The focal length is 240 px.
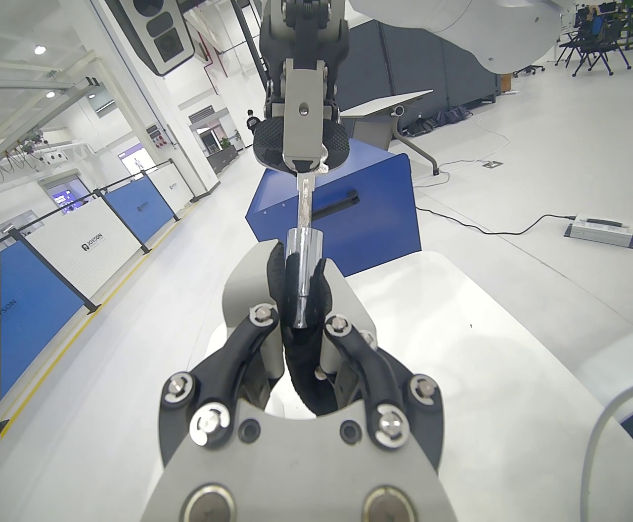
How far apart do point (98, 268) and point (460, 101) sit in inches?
233.94

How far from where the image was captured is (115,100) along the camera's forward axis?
4604 millimetres

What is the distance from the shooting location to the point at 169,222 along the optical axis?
16.314 ft

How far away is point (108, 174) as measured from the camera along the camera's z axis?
5.38 meters

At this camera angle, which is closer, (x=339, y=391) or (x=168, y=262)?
(x=339, y=391)

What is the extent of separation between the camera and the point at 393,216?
0.60m

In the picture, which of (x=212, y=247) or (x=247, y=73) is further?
(x=247, y=73)

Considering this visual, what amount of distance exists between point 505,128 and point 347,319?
3.87 meters

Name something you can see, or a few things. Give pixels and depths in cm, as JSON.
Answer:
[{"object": "key", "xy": [307, 202], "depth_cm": 13.6}]

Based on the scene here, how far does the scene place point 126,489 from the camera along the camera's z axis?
3.078 feet

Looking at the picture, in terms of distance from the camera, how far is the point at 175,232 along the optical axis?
14.420 feet

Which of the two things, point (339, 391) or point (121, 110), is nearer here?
point (339, 391)

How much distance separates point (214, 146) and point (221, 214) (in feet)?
13.15

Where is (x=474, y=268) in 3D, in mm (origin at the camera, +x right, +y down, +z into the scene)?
(943, 14, 1273)

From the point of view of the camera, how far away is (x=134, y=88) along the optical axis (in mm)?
4625

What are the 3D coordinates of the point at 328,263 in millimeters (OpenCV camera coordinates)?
(13, -1, 118)

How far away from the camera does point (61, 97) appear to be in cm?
443.2

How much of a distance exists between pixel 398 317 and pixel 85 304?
3.61 meters
